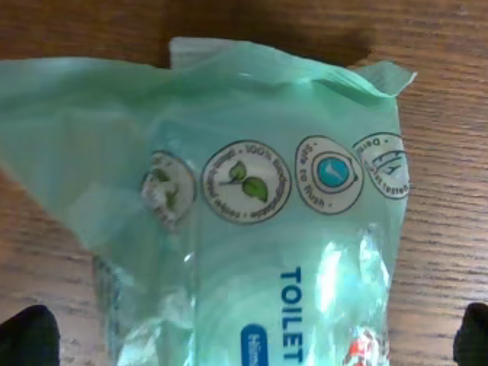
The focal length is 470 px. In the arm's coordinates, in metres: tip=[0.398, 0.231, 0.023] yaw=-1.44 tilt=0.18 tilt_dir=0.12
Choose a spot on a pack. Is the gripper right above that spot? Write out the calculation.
Pack: at (247, 222)
Spot straight below the gripper: (272, 332)
Gap right in the image ~ -0.005 m
Gap up in the image ~ 0.027 m
Image right, in the arm's axes = (cos(yaw), sin(yaw)) = (cos(-1.44), sin(-1.44)) = (0.130, -0.991)
Image up, in the arm's axes = (-sin(yaw), cos(yaw)) = (0.991, 0.130)
Move = gap right * image right + gap up * image up = -0.005 * (0.130, -0.991) + 0.027 * (0.991, 0.130) = (0.026, 0.008) m
Goal = tip + move = (0.398, 0.231) + (0.026, 0.008) = (0.424, 0.239) m
Length of the move = sqrt(0.026**2 + 0.008**2) = 0.027 m
Lined up (within 0.02 m)? 0.027 >= 0.02, so no
